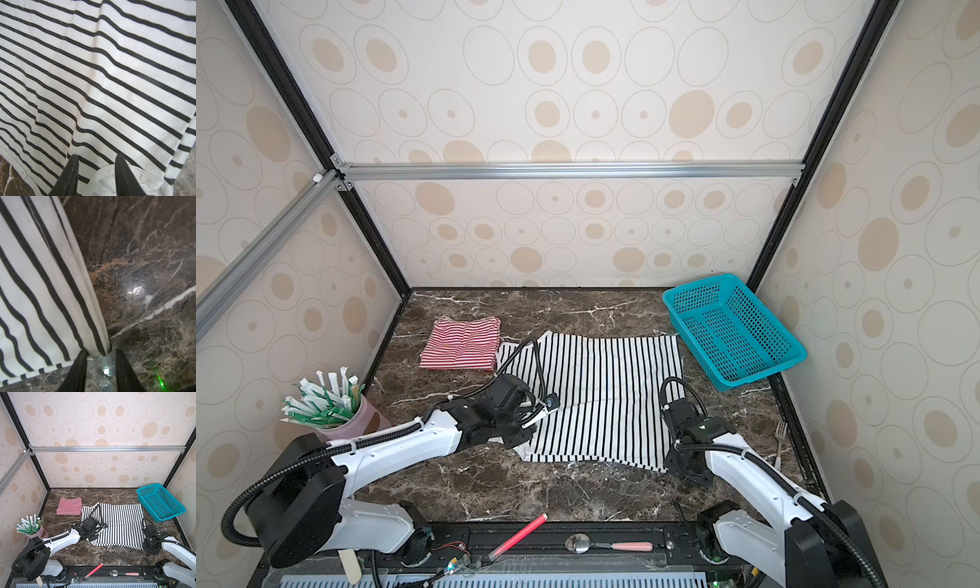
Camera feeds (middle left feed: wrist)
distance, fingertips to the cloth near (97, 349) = 9 millimetres
